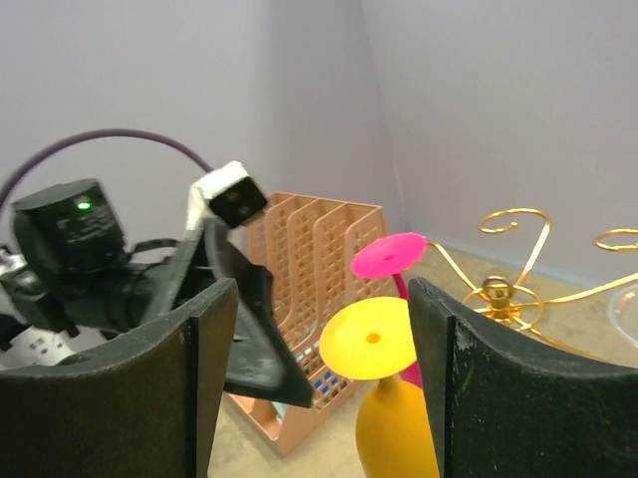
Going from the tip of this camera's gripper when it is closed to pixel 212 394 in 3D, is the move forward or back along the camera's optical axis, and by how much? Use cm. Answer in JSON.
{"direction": "back", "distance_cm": 3.3}

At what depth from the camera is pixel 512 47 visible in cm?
66.0

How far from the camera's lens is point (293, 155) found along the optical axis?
2.924 feet

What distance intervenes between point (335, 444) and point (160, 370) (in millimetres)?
579

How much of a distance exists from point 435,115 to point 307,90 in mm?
288

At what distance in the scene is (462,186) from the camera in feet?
2.940

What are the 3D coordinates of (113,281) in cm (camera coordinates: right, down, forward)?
(-15.7, 2.7, 28.8)

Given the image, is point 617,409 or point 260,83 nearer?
point 617,409

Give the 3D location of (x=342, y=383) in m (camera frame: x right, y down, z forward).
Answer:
(0.028, 0.233, 0.652)

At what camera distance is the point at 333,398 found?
0.639m

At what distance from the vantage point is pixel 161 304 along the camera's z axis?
23.7 centimetres

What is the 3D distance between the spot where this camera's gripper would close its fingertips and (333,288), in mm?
561

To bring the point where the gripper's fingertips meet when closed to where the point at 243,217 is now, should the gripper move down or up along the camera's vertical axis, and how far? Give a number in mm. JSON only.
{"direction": "up", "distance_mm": 38}

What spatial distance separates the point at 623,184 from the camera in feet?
2.034

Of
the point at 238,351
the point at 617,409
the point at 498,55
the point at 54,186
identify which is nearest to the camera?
the point at 617,409

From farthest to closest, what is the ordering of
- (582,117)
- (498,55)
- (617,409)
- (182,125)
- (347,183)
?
1. (347,183)
2. (182,125)
3. (498,55)
4. (582,117)
5. (617,409)

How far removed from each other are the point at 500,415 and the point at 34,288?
0.355m

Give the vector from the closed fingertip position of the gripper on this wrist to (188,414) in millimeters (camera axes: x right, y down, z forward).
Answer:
(-33, 26, -54)

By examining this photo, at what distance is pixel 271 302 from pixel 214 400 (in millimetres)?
192

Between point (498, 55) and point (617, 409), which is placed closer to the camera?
point (617, 409)

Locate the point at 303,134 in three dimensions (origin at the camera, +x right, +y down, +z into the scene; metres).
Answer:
(-0.050, -0.250, 0.892)

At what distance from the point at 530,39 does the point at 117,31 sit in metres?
0.695

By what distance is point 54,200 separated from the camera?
0.253m

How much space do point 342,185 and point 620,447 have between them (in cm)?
95.1

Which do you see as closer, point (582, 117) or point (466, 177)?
point (582, 117)

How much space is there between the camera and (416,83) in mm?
863

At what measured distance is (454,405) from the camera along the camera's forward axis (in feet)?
0.321
